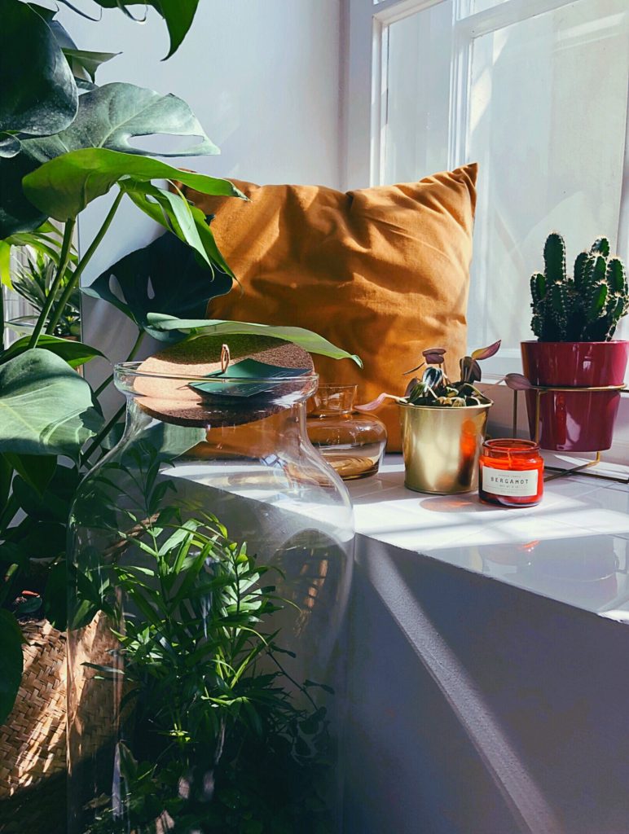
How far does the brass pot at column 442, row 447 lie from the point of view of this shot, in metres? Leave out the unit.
1.321

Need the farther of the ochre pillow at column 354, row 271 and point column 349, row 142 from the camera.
point column 349, row 142

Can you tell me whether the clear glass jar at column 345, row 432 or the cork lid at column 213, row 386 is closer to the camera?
cork lid

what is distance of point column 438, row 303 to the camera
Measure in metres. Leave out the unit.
1.517

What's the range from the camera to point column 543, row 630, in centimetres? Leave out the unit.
101.4

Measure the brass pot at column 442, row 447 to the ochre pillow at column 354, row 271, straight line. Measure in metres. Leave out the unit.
0.334

